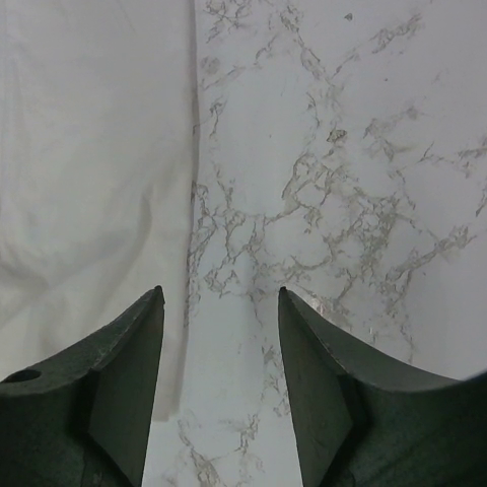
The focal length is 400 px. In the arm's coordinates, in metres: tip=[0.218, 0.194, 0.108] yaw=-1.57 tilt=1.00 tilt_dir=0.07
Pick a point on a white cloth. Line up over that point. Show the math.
White cloth: at (81, 93)
Going straight down, the gripper lands at: (238, 298)
Error right in the picture ≈ -0.103 m
Error up in the picture ≈ 0.136 m
Picture right, in the arm's axes = (cos(yaw), sin(yaw)) = (cos(-1.57), sin(-1.57)) = (0.001, -1.000)
Picture up, in the arm's axes = (-sin(yaw), cos(yaw)) = (1.000, 0.001)
Move = error right · picture right + error up · picture up = -0.103 · (0.001, -1.000) + 0.136 · (1.000, 0.001) = (0.136, 0.103) m
Goal = tip + move = (0.218, 0.194) + (0.136, 0.103) = (0.354, 0.297) m
Length of the move = √(0.136² + 0.103²) = 0.171 m
Lined up to begin with (within 0.02 m)? 0.171 ≥ 0.02, so no
